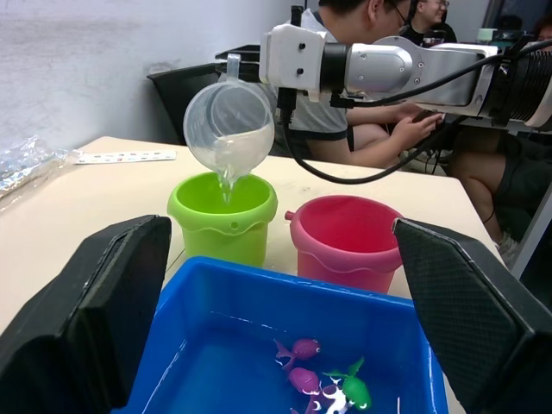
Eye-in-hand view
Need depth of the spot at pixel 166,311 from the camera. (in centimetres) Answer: About 24.5 cm
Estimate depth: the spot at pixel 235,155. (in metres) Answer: About 0.372 m
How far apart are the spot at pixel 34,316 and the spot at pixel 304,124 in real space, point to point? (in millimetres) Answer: About 861 mm
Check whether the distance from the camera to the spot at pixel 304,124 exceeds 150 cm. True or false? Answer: False
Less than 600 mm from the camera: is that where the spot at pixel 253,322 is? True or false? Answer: True
